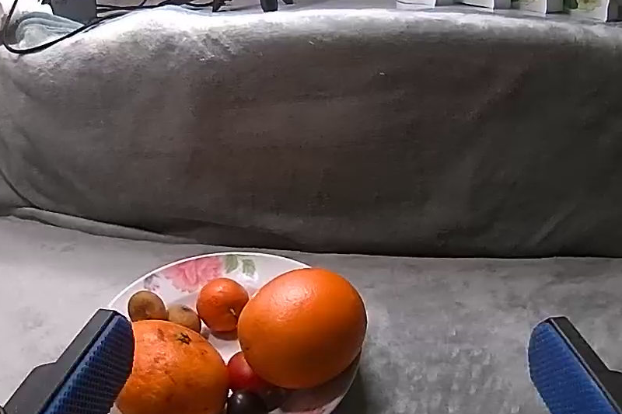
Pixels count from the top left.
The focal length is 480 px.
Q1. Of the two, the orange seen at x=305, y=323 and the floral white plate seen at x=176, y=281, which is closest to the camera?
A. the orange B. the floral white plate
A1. A.

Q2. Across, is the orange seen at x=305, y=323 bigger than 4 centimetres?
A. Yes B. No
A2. A.

